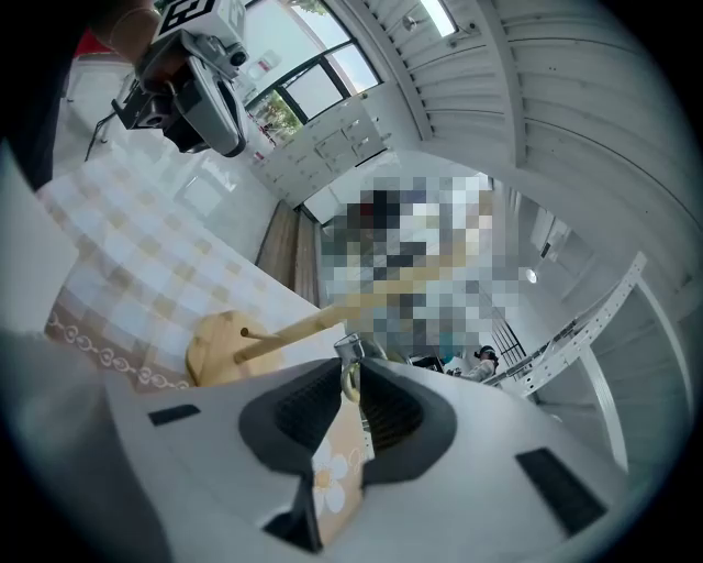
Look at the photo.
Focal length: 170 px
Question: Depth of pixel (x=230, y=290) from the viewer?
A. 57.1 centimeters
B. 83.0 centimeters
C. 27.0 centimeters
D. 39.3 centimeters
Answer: C.

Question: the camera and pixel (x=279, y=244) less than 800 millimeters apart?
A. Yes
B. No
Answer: B.

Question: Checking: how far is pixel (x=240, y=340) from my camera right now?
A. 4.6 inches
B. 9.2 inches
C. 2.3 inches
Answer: B.

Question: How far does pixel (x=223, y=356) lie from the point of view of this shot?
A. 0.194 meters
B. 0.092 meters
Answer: A.

